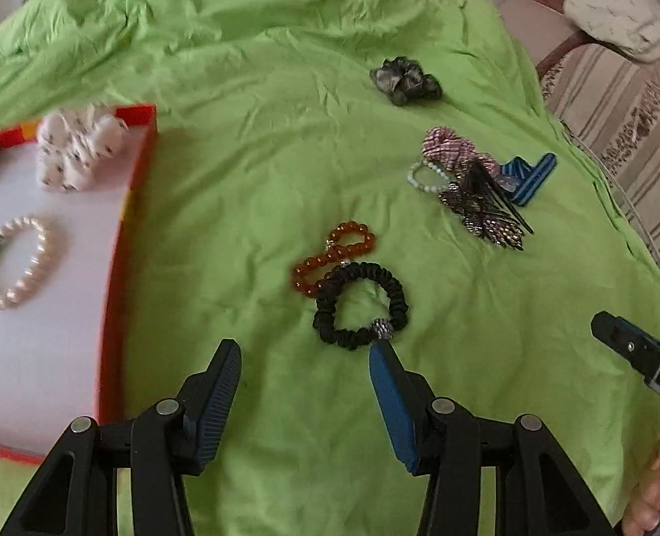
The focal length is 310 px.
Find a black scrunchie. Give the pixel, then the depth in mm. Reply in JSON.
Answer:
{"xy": [359, 306], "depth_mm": 177}

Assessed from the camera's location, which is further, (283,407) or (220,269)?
(220,269)

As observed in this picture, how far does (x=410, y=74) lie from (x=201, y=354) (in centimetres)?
40.7

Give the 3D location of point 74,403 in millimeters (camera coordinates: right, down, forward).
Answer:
(-119, 65, 98)

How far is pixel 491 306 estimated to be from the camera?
0.202m

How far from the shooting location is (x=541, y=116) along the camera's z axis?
0.475 meters

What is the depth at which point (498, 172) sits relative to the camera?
28.6 cm

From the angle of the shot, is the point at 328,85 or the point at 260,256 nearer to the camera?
the point at 260,256

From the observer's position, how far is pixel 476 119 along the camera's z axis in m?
0.393

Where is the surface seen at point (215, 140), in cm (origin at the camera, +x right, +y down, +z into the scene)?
(-9.3, -10.6, 22.7)

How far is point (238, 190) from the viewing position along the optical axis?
0.198 m

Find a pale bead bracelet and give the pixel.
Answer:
[425,178]

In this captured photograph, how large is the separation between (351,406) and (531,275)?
20.1 centimetres

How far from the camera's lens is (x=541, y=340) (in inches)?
7.58

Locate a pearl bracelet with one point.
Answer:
(13, 263)

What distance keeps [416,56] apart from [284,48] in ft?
0.750

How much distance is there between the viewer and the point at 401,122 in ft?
1.076

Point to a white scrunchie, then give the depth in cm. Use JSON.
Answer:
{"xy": [78, 148], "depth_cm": 14.7}

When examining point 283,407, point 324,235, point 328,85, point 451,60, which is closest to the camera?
point 283,407

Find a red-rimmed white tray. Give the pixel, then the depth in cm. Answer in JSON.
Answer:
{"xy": [111, 283], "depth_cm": 11.8}

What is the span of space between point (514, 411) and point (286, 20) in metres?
0.531

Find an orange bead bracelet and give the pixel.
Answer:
(334, 255)

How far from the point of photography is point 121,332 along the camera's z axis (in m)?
0.124
